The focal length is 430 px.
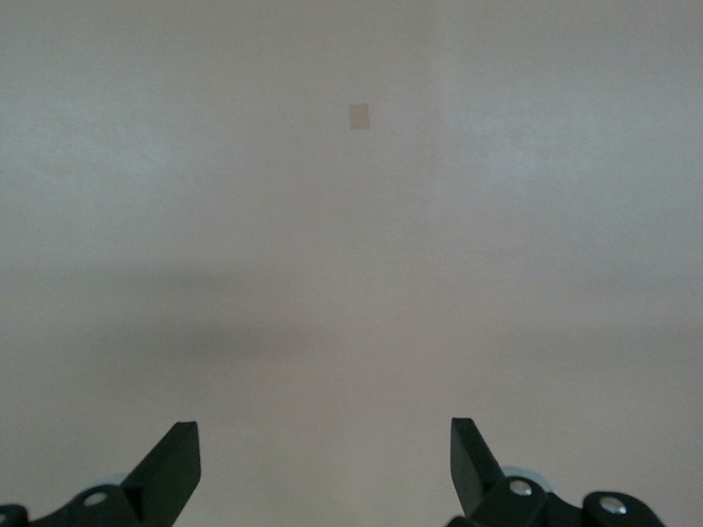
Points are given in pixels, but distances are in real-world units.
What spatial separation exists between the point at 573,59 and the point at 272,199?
0.41 metres

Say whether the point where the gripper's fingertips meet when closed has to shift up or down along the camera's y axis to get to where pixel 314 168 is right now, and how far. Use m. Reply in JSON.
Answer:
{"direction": "up", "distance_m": 0.188}

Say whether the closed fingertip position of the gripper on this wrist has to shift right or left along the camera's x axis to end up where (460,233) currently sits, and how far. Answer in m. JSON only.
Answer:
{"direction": "right", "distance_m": 0.147}

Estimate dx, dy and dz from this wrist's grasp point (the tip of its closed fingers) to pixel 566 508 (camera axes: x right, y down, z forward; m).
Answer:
(0.062, -0.003, -0.061)

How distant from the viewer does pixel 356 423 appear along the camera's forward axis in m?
0.59

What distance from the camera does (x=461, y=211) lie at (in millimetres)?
544

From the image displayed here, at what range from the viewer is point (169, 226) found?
54.5cm

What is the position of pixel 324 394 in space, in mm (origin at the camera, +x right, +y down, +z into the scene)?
(-41, 173, 580)

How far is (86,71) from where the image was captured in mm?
516

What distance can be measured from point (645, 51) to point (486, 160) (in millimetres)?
230

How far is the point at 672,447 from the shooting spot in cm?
59.4

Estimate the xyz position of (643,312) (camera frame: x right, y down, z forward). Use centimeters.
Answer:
(38.6, 5.9, 56.4)

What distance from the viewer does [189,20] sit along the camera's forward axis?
50.7cm

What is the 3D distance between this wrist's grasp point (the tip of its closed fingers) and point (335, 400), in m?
0.43

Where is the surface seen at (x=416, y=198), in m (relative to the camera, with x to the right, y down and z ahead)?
(0.079, -0.089, 0.541)

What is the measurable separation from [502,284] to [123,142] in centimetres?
51.7

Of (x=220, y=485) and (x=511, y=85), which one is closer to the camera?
(x=511, y=85)

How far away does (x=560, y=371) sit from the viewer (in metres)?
0.58

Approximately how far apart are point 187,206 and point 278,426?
0.32m

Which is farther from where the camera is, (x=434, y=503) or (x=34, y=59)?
(x=434, y=503)

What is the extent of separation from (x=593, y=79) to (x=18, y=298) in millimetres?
788

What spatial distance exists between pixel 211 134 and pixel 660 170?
0.57 metres

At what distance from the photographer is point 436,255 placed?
55.2 cm

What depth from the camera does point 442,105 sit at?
0.52 m

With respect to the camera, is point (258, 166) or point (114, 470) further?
point (114, 470)
